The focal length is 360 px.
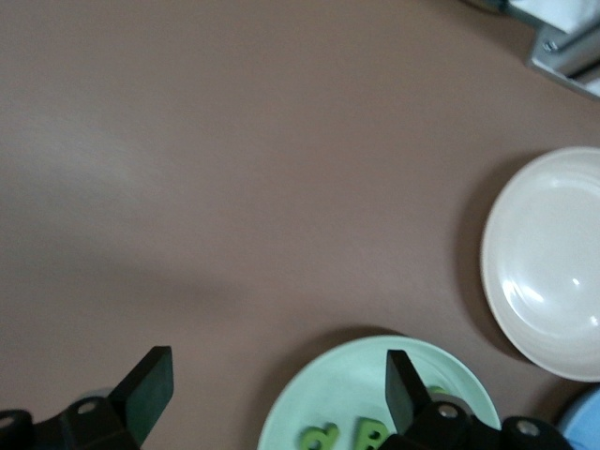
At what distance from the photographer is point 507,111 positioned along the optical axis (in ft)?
1.087

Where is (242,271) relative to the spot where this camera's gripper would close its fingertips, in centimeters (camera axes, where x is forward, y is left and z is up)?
(12.6, 3.8, 2.8)

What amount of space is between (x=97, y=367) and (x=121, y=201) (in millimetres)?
128

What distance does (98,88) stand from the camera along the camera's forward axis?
28.3cm

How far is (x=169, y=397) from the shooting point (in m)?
0.148

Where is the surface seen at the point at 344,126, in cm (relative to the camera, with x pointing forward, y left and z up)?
(30.9, -3.5, 8.7)

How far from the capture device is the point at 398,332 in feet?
1.003

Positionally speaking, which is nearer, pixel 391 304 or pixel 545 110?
pixel 391 304

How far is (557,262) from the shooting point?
0.324 metres

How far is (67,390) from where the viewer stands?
0.880ft

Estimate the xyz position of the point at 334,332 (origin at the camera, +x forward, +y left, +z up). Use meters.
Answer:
(0.298, -0.026, -0.085)

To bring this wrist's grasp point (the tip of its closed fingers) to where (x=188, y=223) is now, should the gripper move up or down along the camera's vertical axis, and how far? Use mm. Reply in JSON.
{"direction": "up", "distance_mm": 66}

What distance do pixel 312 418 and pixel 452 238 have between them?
190 mm

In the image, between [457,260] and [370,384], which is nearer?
[370,384]

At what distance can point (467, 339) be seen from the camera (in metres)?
0.314

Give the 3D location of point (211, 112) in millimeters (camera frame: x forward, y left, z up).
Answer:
(294, 74, 94)

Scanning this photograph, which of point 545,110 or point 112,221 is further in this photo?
point 545,110

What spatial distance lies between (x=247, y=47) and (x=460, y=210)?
0.230m

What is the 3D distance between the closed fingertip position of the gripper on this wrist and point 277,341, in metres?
0.131

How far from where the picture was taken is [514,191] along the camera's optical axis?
12.59 inches

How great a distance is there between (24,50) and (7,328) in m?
0.211

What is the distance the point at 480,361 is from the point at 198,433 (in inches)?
9.55

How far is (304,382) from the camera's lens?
28.4 centimetres

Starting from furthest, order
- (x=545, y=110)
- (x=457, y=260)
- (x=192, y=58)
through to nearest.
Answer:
(x=545, y=110) → (x=457, y=260) → (x=192, y=58)

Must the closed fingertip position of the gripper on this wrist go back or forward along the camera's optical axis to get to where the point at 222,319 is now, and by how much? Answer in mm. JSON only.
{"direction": "forward", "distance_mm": 122}

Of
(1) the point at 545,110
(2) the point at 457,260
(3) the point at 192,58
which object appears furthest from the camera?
(1) the point at 545,110

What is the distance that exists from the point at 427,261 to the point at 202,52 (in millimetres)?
256
